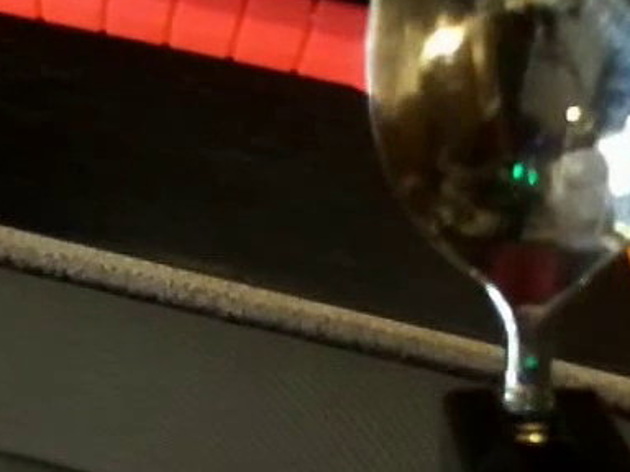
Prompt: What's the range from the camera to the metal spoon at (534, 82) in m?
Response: Approximately 0.162 m

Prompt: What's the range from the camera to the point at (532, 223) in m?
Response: Approximately 0.165 m

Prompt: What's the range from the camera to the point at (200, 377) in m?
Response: Approximately 1.224 m

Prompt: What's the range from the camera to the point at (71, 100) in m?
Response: Approximately 0.452 m

